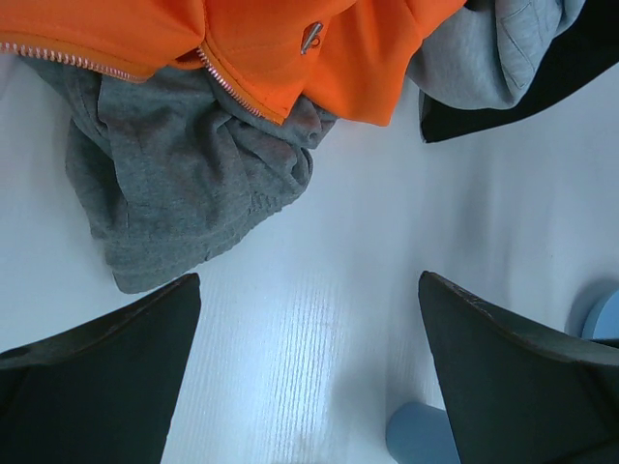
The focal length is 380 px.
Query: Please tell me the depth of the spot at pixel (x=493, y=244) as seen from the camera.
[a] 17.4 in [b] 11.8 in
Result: [a]
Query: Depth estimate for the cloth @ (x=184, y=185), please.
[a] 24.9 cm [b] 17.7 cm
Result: [a]
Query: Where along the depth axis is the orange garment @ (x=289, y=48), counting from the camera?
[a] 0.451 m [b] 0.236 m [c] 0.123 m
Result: [b]
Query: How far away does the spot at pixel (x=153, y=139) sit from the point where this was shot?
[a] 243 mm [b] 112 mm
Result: [a]
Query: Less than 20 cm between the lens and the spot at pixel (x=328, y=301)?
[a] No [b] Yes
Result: [a]
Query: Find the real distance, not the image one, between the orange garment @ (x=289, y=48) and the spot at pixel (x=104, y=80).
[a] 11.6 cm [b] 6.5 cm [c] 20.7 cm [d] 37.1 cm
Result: [a]
